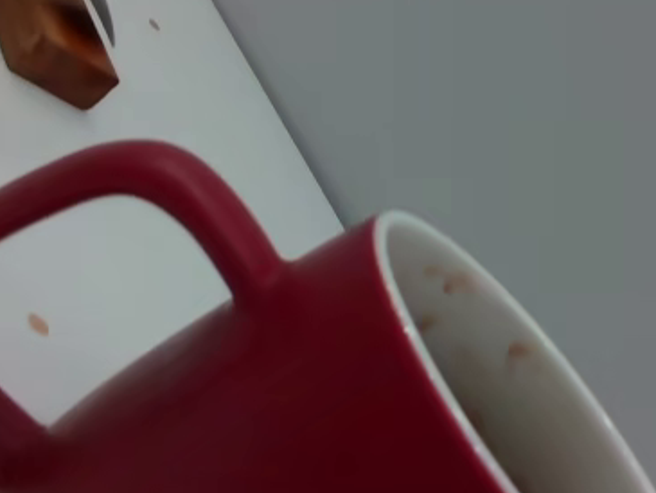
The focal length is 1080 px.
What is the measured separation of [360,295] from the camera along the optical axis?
0.133 meters

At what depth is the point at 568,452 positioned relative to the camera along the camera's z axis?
7.30 inches

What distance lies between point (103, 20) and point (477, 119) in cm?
17.8

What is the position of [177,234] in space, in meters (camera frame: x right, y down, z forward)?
(-0.046, -0.004, 0.334)

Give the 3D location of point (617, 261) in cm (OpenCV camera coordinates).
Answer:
(11.3, 0.6, 42.0)

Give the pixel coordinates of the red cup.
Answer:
(270, 459)

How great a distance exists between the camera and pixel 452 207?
468mm

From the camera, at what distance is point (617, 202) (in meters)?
0.423

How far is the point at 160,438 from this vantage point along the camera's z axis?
139mm

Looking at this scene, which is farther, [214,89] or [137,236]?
[214,89]

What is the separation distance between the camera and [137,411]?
0.477 feet

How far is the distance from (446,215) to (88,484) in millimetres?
339

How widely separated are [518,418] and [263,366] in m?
0.069

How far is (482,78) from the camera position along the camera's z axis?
470 mm

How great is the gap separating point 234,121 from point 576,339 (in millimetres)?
172

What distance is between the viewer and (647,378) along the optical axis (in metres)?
0.405

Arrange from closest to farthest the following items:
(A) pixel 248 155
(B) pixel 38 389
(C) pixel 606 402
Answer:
(B) pixel 38 389
(C) pixel 606 402
(A) pixel 248 155

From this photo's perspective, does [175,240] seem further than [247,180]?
No
